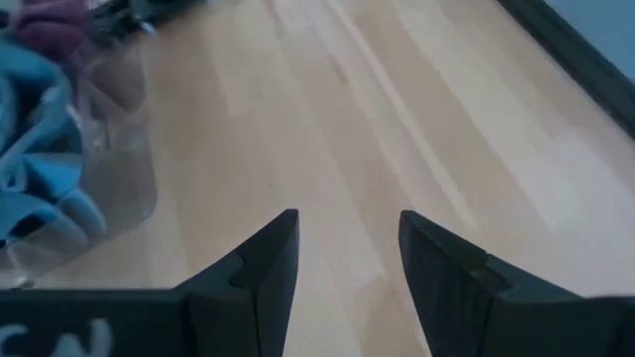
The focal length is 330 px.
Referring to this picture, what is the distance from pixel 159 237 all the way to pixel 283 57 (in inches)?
10.37

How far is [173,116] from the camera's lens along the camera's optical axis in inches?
16.95

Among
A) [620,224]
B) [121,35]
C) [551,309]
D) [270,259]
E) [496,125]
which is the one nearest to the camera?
[551,309]

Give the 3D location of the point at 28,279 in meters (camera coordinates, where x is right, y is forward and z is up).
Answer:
(-0.351, 0.398, -0.123)

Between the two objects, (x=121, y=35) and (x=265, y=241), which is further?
(x=121, y=35)

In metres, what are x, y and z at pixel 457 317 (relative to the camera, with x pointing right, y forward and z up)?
(0.031, 0.072, -0.031)

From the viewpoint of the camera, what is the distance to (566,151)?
0.290m

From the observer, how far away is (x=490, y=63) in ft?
1.110

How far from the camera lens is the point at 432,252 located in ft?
0.269

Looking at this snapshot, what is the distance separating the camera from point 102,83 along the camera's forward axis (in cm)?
43.4

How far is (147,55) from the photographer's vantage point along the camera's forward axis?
1.604 ft

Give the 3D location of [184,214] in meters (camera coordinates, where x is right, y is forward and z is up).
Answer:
(-0.151, 0.373, -0.041)

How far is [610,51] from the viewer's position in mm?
296

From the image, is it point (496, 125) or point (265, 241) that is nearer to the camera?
point (265, 241)

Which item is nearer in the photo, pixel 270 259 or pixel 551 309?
pixel 551 309

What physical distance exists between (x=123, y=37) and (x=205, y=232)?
0.372 m

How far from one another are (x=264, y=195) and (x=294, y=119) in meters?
0.094

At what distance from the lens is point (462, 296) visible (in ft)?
0.228

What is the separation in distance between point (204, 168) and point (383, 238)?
0.728 feet

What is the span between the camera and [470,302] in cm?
6.7

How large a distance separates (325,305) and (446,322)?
0.777ft

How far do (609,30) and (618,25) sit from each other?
0.034 ft

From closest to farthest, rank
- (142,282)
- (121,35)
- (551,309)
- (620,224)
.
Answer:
(551,309) < (620,224) < (142,282) < (121,35)
